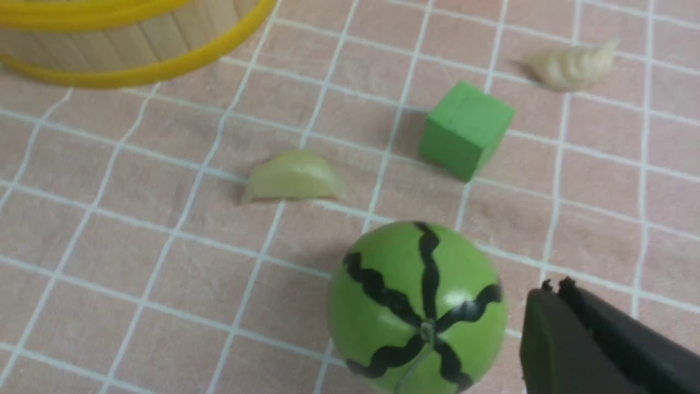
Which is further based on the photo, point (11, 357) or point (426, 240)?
point (11, 357)

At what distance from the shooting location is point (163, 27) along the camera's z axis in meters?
0.27

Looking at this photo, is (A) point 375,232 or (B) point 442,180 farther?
(B) point 442,180

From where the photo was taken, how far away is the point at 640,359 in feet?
0.27

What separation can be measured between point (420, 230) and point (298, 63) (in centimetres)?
16.2

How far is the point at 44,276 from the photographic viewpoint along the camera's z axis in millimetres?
257

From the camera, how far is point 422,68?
0.32m

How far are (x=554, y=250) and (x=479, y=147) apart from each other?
0.07m

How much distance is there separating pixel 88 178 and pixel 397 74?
7.51 inches

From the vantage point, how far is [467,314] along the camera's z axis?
18.3cm

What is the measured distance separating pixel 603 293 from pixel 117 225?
26.1 centimetres

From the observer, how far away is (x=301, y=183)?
262 mm

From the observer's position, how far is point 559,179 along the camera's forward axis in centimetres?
28.7

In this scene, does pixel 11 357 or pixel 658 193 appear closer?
pixel 11 357

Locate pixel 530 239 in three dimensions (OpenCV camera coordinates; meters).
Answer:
(0.093, 0.018, 0.272)

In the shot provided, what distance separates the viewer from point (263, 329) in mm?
250

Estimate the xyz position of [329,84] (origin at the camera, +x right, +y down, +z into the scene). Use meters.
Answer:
(-0.019, -0.076, 0.308)

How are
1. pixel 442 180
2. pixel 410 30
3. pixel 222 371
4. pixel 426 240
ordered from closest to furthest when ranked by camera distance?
pixel 426 240 < pixel 222 371 < pixel 442 180 < pixel 410 30

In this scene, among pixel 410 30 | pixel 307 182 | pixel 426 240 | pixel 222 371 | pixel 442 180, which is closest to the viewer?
pixel 426 240

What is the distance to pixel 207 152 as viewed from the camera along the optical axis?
28.7 cm

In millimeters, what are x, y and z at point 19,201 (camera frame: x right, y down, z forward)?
(-186, -3, 272)

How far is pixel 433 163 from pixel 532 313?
0.19m

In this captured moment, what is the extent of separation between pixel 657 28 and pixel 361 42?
199mm
